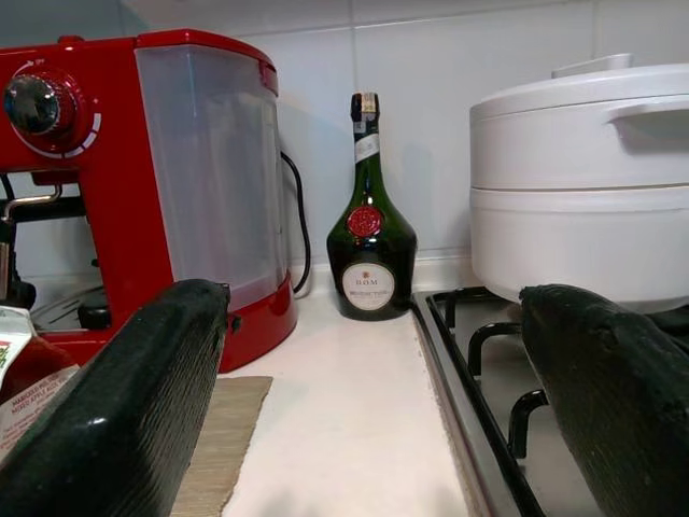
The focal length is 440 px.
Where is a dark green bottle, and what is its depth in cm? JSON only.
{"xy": [368, 232], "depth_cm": 46.3}
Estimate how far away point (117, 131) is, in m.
0.34
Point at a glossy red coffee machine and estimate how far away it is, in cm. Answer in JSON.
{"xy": [152, 182], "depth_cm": 34.8}
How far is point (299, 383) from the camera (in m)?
0.36
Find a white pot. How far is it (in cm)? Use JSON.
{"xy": [587, 182], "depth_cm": 30.4}
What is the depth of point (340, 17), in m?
0.53
